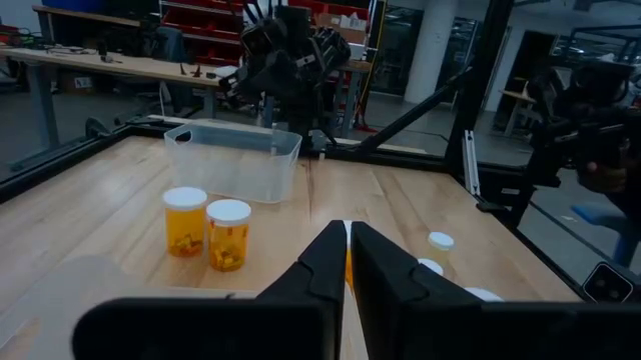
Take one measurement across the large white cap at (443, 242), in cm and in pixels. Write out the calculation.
Physical span ≈ 2.8 cm
Endpoints: (429, 235), (453, 247)
Apparent span = √((453 - 429)² + (247 - 235)²) = 27 px
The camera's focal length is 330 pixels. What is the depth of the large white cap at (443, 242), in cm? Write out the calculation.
Depth = focal length × physical span / apparent span = 330 × 2.8 / 27 = 34.2 cm
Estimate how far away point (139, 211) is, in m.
0.440
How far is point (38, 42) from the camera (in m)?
2.489
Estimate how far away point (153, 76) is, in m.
2.052
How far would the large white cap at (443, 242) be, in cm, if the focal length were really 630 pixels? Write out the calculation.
Depth = focal length × physical span / apparent span = 630 × 2.8 / 27 = 65.3 cm
